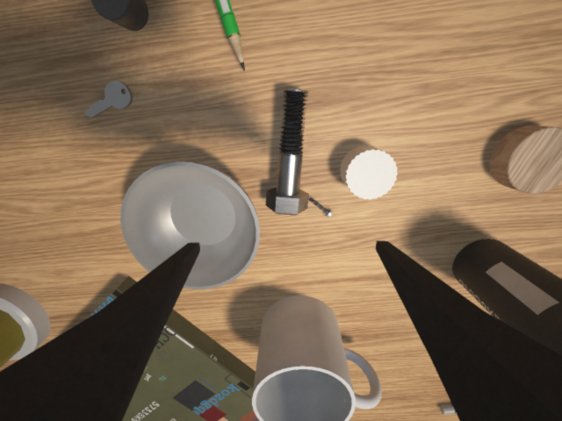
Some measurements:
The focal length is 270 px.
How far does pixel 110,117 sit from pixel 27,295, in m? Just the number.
0.222
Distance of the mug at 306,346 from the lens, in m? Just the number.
0.221
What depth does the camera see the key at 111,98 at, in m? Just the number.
0.217
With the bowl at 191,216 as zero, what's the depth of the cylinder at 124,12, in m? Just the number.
-0.073
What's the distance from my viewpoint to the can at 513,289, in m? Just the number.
0.194
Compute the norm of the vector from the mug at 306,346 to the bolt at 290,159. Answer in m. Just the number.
0.152
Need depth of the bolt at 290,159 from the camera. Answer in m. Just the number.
0.207
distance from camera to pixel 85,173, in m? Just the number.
0.242
